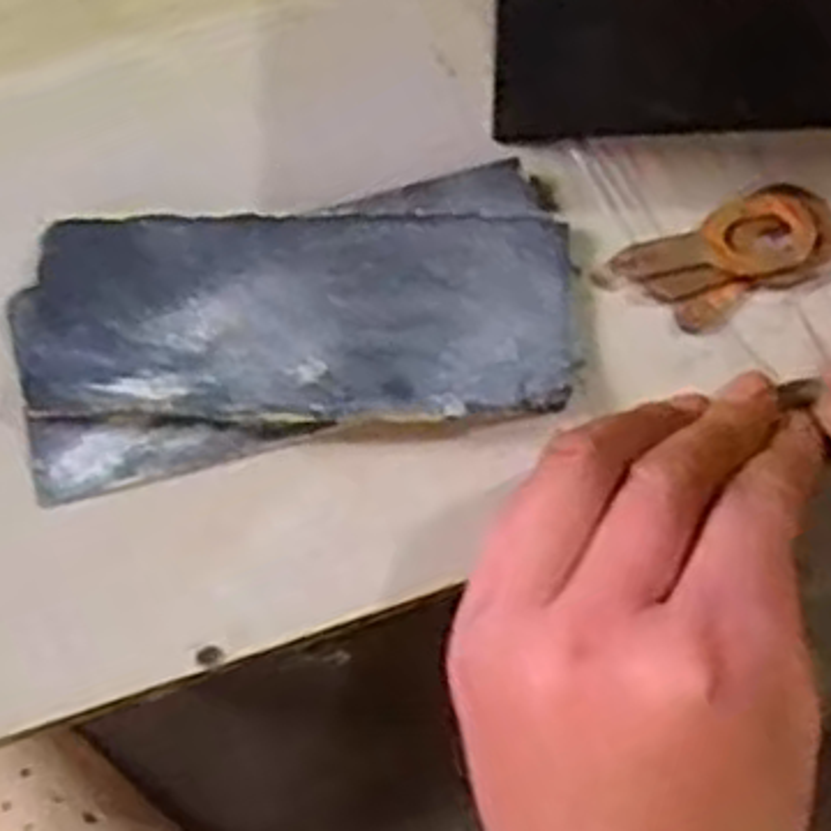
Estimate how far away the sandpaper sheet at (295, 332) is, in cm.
33.8
